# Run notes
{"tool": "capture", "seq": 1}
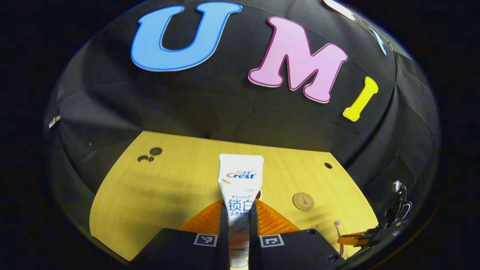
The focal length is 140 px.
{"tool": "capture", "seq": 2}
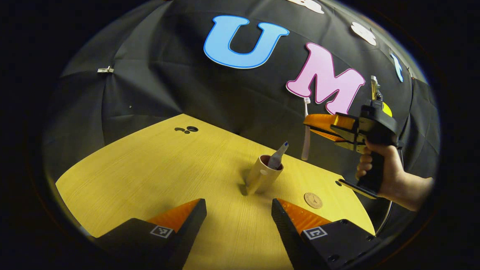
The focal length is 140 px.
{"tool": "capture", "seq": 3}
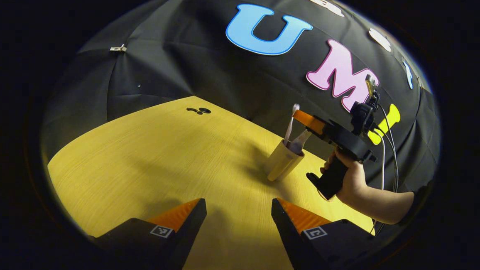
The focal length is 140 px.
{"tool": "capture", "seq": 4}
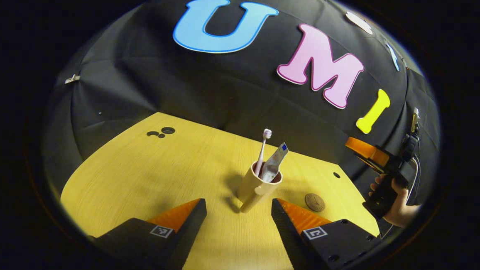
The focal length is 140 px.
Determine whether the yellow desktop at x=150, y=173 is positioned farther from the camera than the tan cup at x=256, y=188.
Yes.

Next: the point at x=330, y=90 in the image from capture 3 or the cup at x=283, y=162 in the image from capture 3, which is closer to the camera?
The cup at x=283, y=162 in the image from capture 3.

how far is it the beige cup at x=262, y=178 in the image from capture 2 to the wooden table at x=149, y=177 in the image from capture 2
26.2 centimeters.

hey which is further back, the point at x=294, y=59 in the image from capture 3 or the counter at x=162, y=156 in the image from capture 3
The point at x=294, y=59 in the image from capture 3.

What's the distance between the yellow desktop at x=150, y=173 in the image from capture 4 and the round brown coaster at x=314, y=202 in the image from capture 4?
46.4 centimeters.

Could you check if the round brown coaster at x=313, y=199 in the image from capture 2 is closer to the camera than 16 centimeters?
No.

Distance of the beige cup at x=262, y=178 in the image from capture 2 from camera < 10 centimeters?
No.

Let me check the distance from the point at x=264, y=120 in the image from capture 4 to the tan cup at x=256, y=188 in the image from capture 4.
34.8 centimeters.

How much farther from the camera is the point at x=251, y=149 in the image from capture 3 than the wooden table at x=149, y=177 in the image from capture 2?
15.9 centimeters.

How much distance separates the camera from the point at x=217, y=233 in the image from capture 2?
17.4 centimeters.

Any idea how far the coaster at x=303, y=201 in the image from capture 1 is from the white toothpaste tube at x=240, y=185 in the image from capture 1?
35.9 centimeters.

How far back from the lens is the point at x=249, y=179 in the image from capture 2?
33.2 centimeters.

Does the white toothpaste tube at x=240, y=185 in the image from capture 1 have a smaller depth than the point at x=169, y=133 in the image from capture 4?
Yes.

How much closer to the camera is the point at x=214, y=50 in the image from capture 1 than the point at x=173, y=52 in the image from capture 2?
14.9 centimeters.

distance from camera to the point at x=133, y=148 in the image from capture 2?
28.3 centimeters.

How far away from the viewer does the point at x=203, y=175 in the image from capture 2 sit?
31.3 centimeters.

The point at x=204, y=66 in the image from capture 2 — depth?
49.2 centimeters.

